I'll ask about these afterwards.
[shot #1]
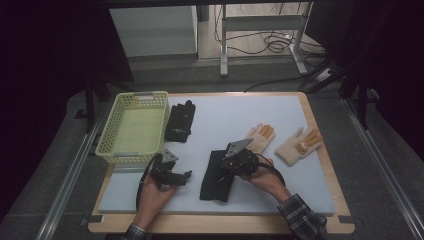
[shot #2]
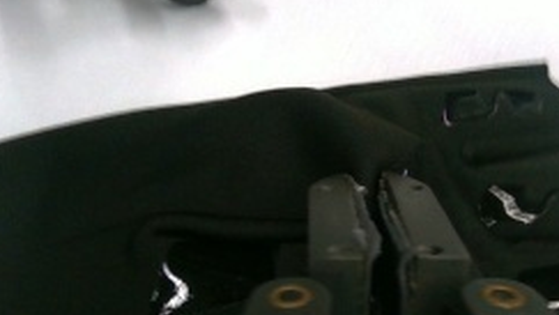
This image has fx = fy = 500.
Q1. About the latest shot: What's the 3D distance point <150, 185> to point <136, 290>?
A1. About 0.028 m

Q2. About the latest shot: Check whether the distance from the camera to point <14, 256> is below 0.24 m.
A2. Yes

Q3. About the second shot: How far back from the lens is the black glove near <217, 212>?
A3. About 0.121 m

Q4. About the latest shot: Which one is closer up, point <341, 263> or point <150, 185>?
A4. Point <341, 263>

